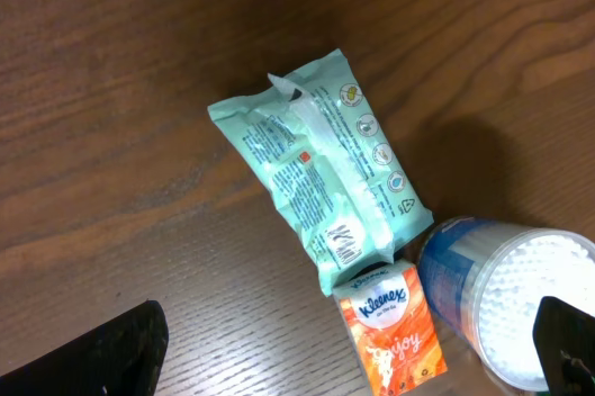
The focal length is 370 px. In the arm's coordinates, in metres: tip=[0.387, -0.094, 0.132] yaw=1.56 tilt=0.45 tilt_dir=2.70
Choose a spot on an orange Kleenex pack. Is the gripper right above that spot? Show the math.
Orange Kleenex pack: at (381, 297)
Spot straight below the gripper: (303, 253)
Offset right in the image: about 0.045 m
Offset up in the image: about -0.026 m
Image right, in the arm's axes = (cos(yaw), sin(yaw)) = (cos(1.56), sin(1.56)) = (0.011, 1.000)
Image up, in the arm's axes = (-sin(yaw), cos(yaw)) = (-1.000, 0.011)
Move = offset right * image right + offset up * image up = 0.045 * (0.011, 1.000) + (-0.026) * (-1.000, 0.011) = (0.026, 0.045) m
Target = tip + move = (0.387, -0.094) + (0.026, 0.045) = (0.413, -0.049) m
Distance to move = sqrt(0.026^2 + 0.045^2) = 0.052 m
Lined up (within 0.02 m)? 0.052 >= 0.02, so no
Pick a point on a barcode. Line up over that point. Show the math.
Barcode: at (343, 244)
Spot straight below the gripper: (303, 253)
Offset right in the image: about 0.024 m
Offset up in the image: about 0.004 m
Image right, in the arm's axes = (cos(yaw), sin(yaw)) = (cos(1.56), sin(1.56)) = (0.011, 1.000)
Image up, in the arm's axes = (-sin(yaw), cos(yaw)) = (-1.000, 0.011)
Move = offset right * image right + offset up * image up = 0.024 * (0.011, 1.000) + 0.004 * (-1.000, 0.011) = (-0.004, 0.024) m
Target = tip + move = (0.387, -0.094) + (-0.004, 0.024) = (0.383, -0.070) m
Distance to move = sqrt((-0.004)^2 + 0.024^2) = 0.024 m
Lined up before moving (within 0.02 m)? 0.024 >= 0.02, so no
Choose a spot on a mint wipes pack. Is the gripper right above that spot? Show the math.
Mint wipes pack: at (300, 128)
Spot straight below the gripper: (303, 253)
Offset right in the image: about -0.003 m
Offset up in the image: about 0.071 m
Image right, in the arm's axes = (cos(yaw), sin(yaw)) = (cos(1.56), sin(1.56)) = (0.011, 1.000)
Image up, in the arm's axes = (-sin(yaw), cos(yaw)) = (-1.000, 0.011)
Move = offset right * image right + offset up * image up = -0.003 * (0.011, 1.000) + 0.071 * (-1.000, 0.011) = (-0.071, -0.002) m
Target = tip + move = (0.387, -0.094) + (-0.071, -0.002) = (0.316, -0.096) m
Distance to move = sqrt((-0.071)^2 + (-0.002)^2) = 0.071 m
Lined up (within 0.02 m)? 0.071 >= 0.02, so no
